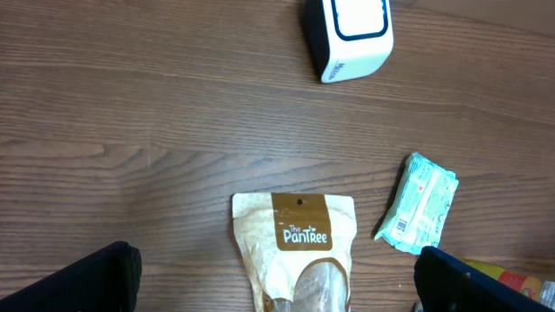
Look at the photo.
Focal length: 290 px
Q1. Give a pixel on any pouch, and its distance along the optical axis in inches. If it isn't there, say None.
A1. (297, 249), 12.0 inches

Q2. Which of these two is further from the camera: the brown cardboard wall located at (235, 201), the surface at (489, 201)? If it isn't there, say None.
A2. None

